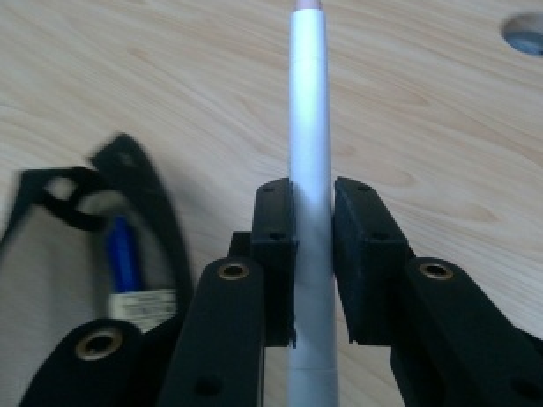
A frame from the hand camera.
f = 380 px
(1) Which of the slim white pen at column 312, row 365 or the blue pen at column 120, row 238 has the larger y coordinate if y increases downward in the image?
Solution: the slim white pen
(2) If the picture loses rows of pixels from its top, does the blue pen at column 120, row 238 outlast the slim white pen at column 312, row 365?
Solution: no
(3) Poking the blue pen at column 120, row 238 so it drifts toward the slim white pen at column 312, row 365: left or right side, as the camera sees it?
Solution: left
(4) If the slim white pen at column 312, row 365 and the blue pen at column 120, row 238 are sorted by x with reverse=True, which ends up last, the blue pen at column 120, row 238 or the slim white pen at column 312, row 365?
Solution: the blue pen
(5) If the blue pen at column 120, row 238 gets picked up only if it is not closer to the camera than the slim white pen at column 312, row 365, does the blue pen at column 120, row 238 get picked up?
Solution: yes
